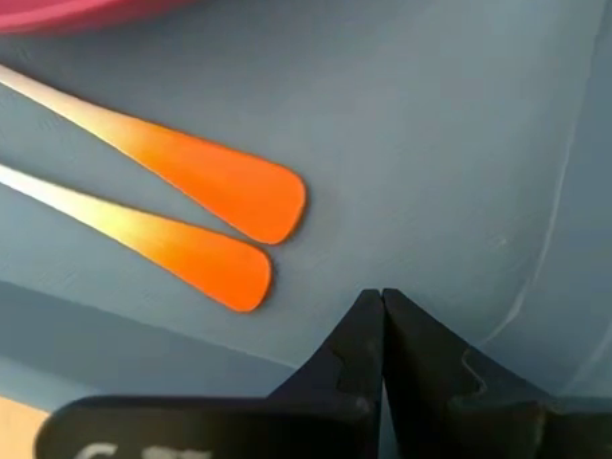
1. Can you tell how far the spot at pixel (246, 46) is from the camera?
A) 7.2 cm B) 12.6 cm
B
2. What is the Euclidean distance between the spot at pixel (592, 24) and the spot at pixel (246, 46)?
A) 5.7 cm B) 9.3 cm C) 3.5 cm
B
3. If you measured from the camera, how much farther would the spot at pixel (16, 134) be than the spot at pixel (592, 24)?
A) 3.4 cm B) 1.6 cm
A
4. Roughly how far is the spot at pixel (175, 201) from the spot at pixel (16, 134) in the actual scene?
A) 3.6 cm B) 5.6 cm C) 8.8 cm
B
5. From this vantage point, how far off is the spot at pixel (175, 201)?
A) 13.4 cm B) 28.7 cm
A
6. Camera distance of the spot at pixel (112, 203)?
A) 13.7 cm B) 29.9 cm
A
